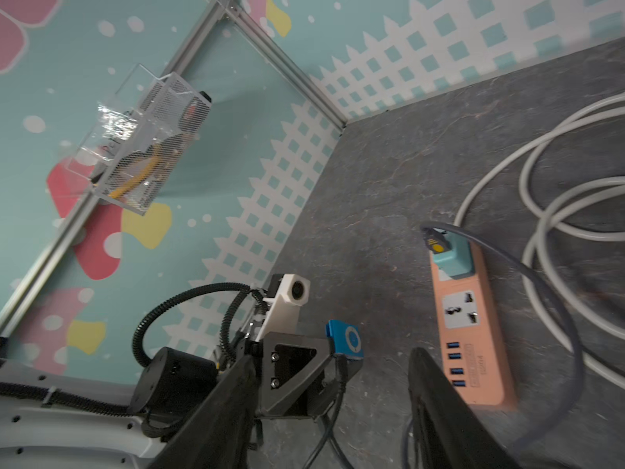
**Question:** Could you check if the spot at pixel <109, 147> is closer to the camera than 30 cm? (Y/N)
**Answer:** N

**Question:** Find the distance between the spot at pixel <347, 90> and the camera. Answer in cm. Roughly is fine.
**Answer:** 70 cm

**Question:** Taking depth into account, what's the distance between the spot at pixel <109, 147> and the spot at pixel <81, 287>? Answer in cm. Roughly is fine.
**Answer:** 30 cm

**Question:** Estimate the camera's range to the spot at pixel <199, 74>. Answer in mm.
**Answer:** 642 mm

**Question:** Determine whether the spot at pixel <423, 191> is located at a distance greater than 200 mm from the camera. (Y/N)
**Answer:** Y

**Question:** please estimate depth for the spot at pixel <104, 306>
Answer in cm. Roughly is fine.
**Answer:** 64 cm

